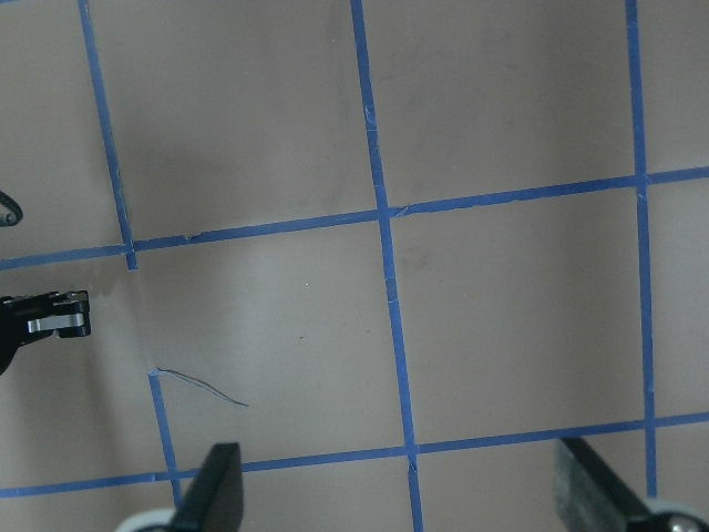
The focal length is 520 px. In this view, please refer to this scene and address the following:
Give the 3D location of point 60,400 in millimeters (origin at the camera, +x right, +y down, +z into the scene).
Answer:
(-302, 137, 523)

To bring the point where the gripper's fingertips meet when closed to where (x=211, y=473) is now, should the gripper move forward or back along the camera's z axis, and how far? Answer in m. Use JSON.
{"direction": "back", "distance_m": 0.035}

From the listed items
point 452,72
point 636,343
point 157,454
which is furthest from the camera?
point 157,454

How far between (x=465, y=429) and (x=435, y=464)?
0.159ft

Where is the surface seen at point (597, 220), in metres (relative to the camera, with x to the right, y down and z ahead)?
(0.224, -0.043, 0.478)

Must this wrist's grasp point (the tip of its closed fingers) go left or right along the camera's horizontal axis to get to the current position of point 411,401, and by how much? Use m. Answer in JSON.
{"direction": "right", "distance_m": 0.043}

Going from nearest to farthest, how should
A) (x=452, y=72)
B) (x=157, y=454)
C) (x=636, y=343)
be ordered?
1. (x=452, y=72)
2. (x=636, y=343)
3. (x=157, y=454)

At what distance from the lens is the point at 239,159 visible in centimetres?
47.8

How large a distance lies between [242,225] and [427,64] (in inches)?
8.81

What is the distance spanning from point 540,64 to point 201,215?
338 mm

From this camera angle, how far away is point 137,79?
46.8 cm

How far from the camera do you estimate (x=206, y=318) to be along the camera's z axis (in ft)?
1.65

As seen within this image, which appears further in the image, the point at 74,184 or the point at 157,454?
the point at 157,454

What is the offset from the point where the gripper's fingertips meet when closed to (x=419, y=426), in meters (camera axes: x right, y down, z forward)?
(0.051, 0.103, 0.357)

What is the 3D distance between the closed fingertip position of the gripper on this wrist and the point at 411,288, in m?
0.34

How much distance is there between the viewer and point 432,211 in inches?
18.95

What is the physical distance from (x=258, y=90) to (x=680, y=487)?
22.44 inches

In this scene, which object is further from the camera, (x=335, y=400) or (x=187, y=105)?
(x=335, y=400)

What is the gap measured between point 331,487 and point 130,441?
21.2 cm

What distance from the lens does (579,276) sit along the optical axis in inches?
19.20

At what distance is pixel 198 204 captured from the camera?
48.6cm

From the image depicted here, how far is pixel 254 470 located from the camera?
53.0 centimetres

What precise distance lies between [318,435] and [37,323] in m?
0.27

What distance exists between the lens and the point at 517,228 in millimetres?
482

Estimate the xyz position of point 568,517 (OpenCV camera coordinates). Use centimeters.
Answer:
(5.6, 6.6, 13.6)

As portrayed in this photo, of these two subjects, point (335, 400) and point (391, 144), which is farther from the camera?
point (335, 400)

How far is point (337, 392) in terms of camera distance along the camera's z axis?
20.21 inches
